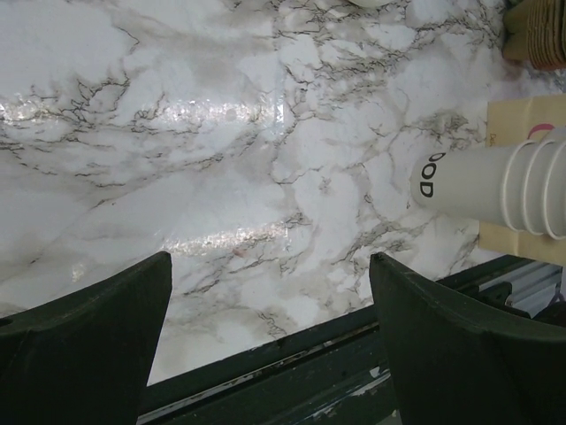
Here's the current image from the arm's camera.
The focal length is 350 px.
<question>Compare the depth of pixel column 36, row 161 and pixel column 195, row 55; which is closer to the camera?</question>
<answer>Pixel column 36, row 161</answer>
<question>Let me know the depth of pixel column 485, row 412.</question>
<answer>6.7 centimetres</answer>
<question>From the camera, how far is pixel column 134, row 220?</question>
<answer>24.5 centimetres</answer>
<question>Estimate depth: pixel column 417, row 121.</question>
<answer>39.8 centimetres</answer>
